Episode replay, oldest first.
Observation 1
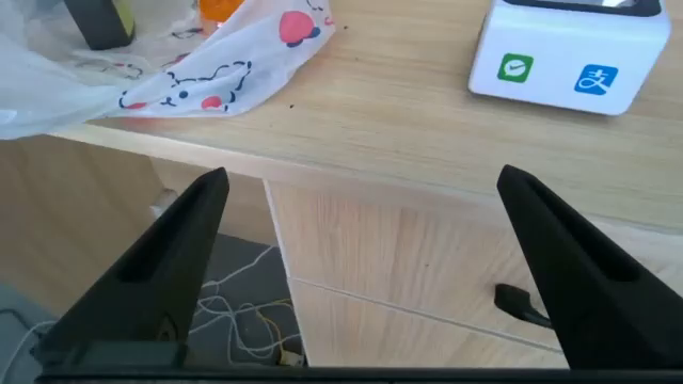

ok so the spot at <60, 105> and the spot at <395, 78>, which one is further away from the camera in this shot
the spot at <395, 78>
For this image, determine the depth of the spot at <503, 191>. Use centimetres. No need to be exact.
12 centimeters
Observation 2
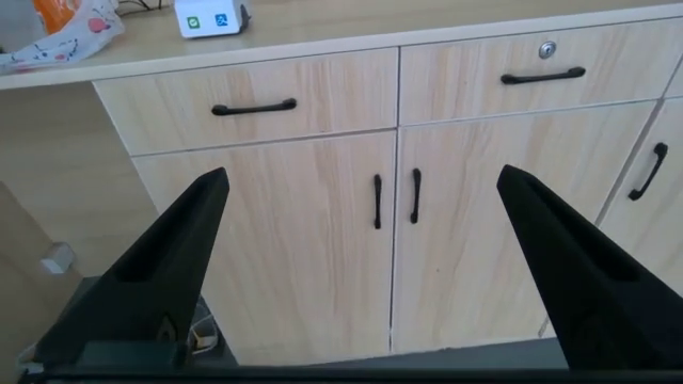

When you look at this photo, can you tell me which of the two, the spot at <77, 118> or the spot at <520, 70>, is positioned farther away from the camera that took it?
the spot at <77, 118>
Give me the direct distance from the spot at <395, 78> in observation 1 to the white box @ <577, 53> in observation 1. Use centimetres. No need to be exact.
10 centimeters
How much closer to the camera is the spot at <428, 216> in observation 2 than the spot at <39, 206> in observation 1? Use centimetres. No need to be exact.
16 centimeters
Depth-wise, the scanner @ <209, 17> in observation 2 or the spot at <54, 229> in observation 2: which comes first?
the scanner @ <209, 17> in observation 2
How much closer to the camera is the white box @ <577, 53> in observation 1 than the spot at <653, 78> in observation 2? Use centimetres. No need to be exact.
34 centimeters
